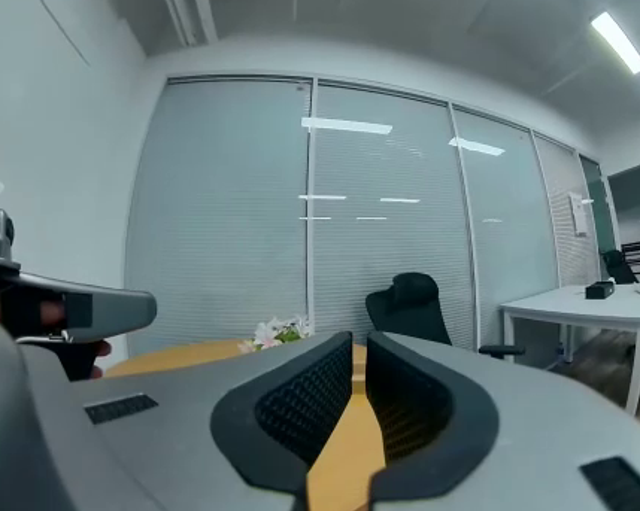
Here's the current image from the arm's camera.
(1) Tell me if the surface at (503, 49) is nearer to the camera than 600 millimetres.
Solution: No.
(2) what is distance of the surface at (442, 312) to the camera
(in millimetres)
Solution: It's about 1269 millimetres away.
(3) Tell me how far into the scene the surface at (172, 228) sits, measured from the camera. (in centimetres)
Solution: 116.2 centimetres from the camera.
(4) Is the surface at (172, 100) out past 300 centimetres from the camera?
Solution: No.
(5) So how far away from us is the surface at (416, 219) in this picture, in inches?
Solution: Its depth is about 50.2 inches.
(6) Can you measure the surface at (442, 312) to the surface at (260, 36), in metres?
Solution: About 2.325 metres, straight-line.
